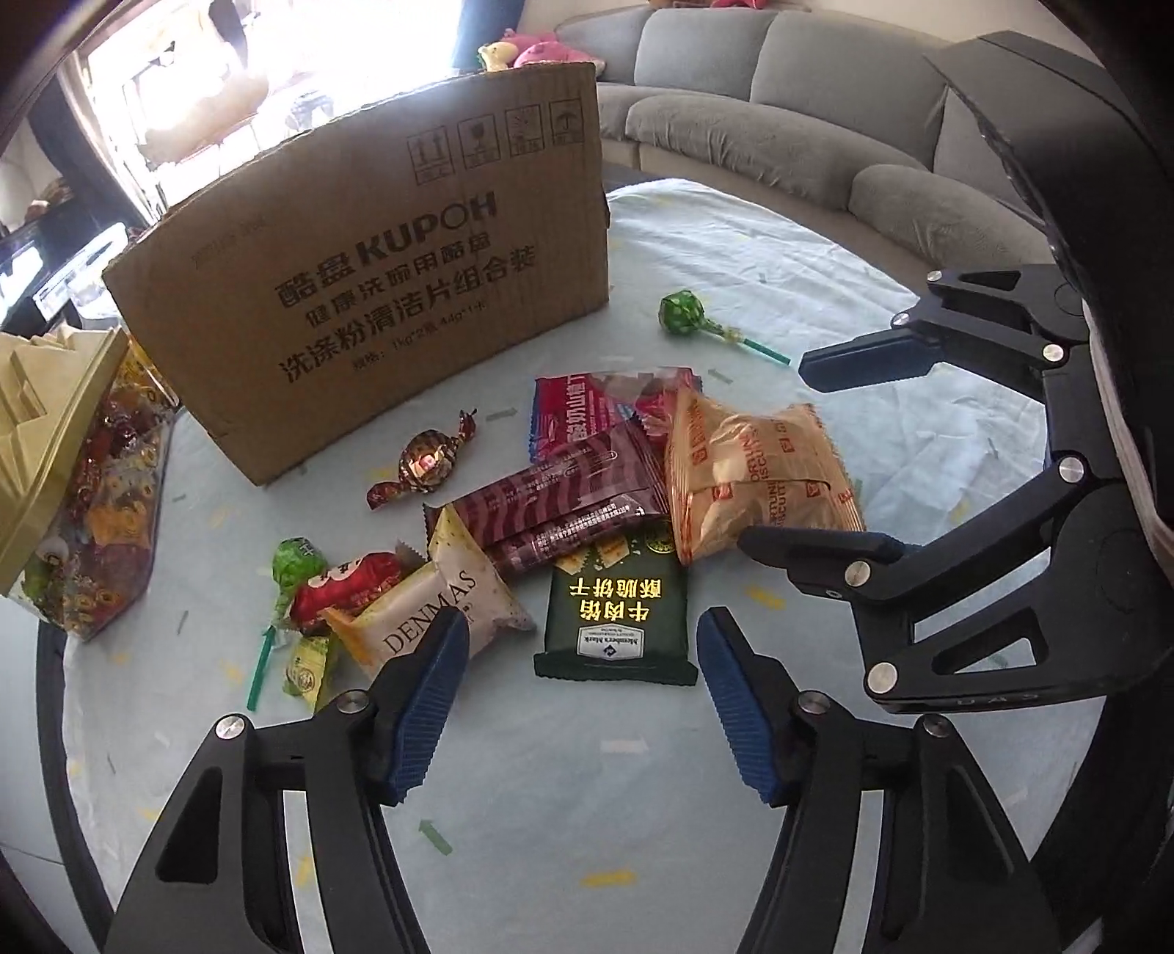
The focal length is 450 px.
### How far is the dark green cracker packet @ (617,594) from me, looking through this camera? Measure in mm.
146 mm

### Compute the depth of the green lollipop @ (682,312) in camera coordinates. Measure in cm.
22.0 cm

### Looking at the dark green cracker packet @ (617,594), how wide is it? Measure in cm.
4.5 cm

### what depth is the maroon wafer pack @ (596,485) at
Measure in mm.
159 mm

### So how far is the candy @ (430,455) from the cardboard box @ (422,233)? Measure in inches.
3.8 in

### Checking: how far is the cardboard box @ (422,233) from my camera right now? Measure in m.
0.160 m

